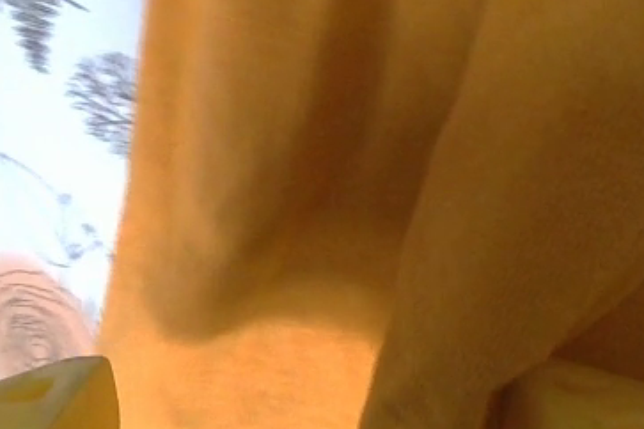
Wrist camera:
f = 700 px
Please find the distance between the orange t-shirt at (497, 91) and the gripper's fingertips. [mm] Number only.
47

